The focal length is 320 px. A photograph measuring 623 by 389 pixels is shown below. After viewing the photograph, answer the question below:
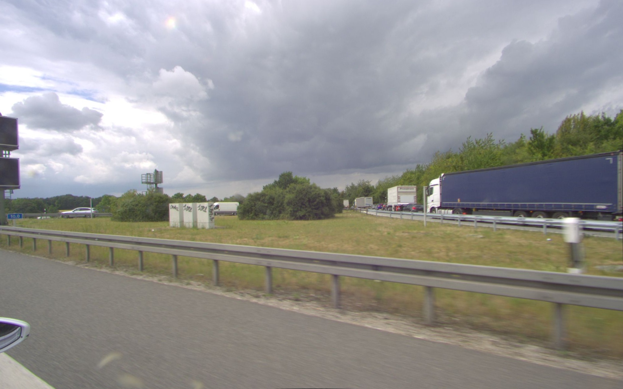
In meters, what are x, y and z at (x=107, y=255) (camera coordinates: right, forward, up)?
(-6.07, 9.48, -1.57)

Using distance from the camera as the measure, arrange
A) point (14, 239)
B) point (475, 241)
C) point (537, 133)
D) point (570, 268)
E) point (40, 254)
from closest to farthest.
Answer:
point (570, 268), point (40, 254), point (475, 241), point (14, 239), point (537, 133)

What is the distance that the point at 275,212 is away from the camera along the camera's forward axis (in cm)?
3308

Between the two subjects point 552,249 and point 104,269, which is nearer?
point 104,269

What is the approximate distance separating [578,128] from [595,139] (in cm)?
190

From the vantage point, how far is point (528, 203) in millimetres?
20481

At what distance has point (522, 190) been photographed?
68.5 ft

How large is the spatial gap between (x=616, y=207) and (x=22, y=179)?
32.3 m

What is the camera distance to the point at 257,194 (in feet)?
112

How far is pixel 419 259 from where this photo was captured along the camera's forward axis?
365 inches

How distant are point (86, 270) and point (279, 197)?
26614mm

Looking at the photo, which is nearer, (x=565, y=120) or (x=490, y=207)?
(x=490, y=207)

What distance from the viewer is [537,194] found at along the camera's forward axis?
19.9 m

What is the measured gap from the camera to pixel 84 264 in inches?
336

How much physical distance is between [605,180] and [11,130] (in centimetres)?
3270

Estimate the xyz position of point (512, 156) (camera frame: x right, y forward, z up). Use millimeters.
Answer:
(21367, 33986, 4538)

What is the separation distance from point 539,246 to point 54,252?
16782 millimetres

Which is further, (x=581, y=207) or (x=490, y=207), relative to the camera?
(x=490, y=207)

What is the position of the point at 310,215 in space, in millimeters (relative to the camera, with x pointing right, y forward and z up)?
(-120, 30705, -1355)

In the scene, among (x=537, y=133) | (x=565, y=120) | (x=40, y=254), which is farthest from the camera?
(x=565, y=120)

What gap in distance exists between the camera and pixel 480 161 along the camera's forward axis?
114ft

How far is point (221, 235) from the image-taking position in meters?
16.7

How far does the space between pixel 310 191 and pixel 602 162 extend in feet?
69.0
